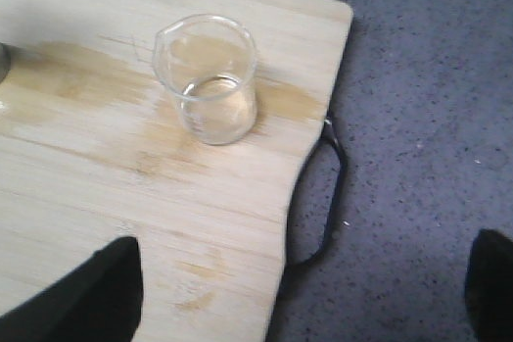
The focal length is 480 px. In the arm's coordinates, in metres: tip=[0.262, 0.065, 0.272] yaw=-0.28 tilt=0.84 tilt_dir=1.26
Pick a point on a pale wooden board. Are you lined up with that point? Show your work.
Pale wooden board: at (98, 163)
Going straight down, the gripper lands at: (306, 333)
Gap right in the picture ≈ -0.112 m
Gap up in the picture ≈ 0.086 m
Picture right, in the arm's axes = (cos(yaw), sin(yaw)) = (cos(-0.28), sin(-0.28)) = (0.961, -0.276)
Picture up, in the arm's axes = (-sin(yaw), cos(yaw)) = (0.276, 0.961)
Move = gap right × picture right + gap up × picture up = -0.112 × (0.961, -0.276) + 0.086 × (0.276, 0.961) = (-0.084, 0.114) m
Target = tip + move = (0.262, 0.065) + (-0.084, 0.114) = (0.178, 0.179) m
Length of the move = √((-0.084)² + 0.114²) = 0.142 m
Lined up (within 0.02 m)? 0.142 ≥ 0.02, so no
